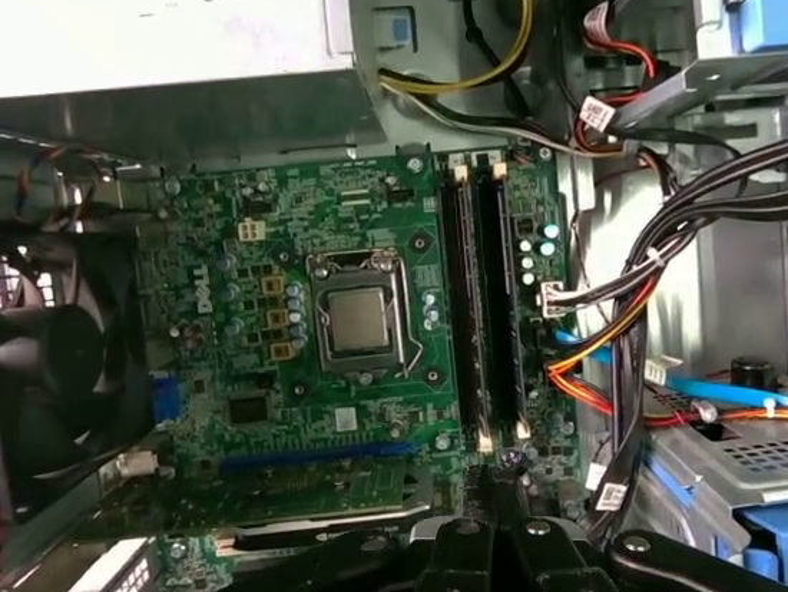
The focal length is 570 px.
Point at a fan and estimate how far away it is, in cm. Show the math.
Pixel: (75, 393)
Endpoints: (59, 233), (79, 472)
Apparent span = √((79 - 59)² + (472 - 233)²) = 240 px
Physical span ≈ 9.0 cm
Distance from the camera = focal length · physical span / apparent span = 570 · 9.0 / 240 = 21.4 cm
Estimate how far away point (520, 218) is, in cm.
31.5
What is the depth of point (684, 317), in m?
0.345
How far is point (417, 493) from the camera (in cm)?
26.7
